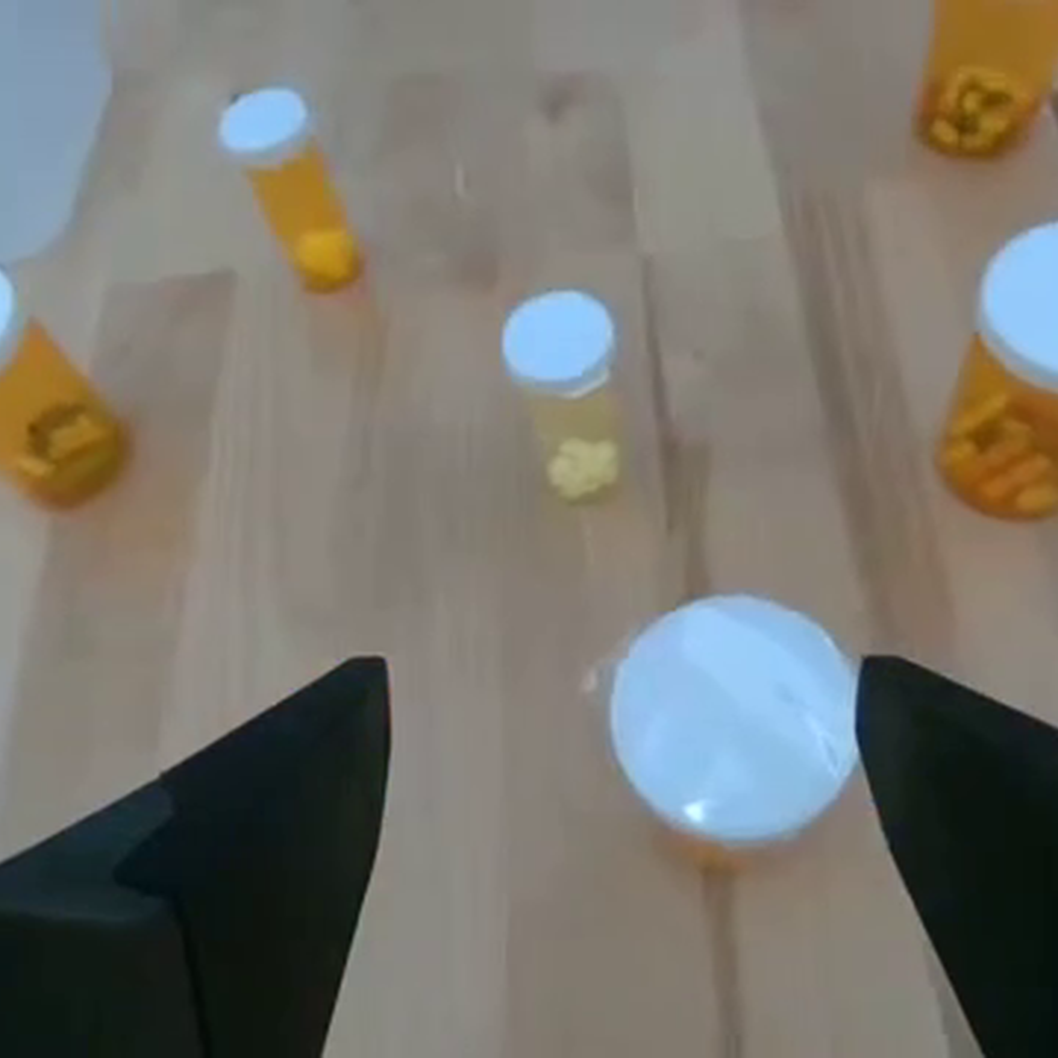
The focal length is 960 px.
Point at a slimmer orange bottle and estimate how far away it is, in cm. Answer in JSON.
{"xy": [263, 133], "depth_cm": 27.0}
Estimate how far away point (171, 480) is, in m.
0.293
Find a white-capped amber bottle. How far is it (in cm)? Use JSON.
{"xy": [556, 333], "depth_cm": 22.1}
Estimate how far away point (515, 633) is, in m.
0.253
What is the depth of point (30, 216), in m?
0.336
